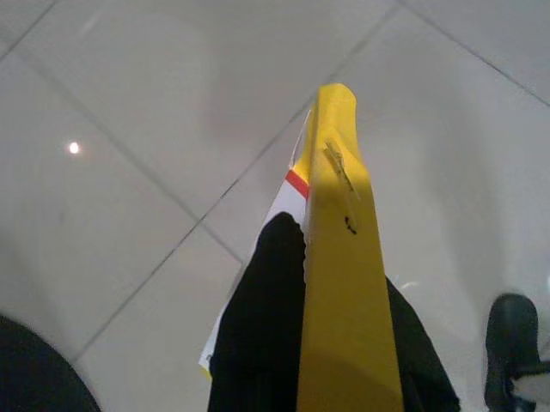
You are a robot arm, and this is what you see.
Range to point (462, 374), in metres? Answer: 0.539
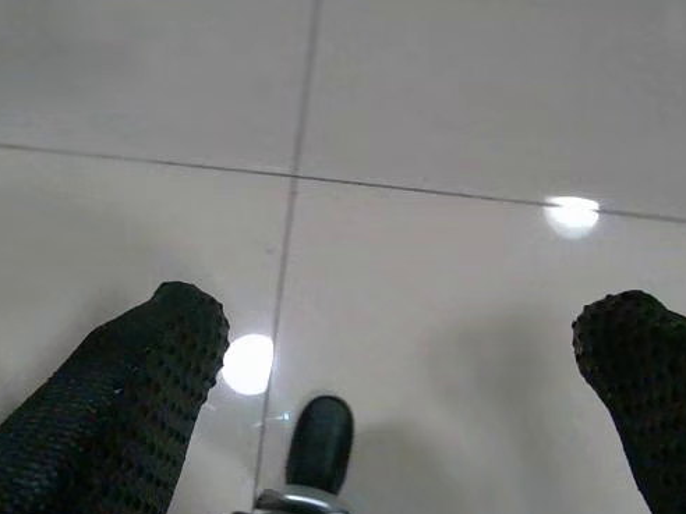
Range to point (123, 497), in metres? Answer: 0.066
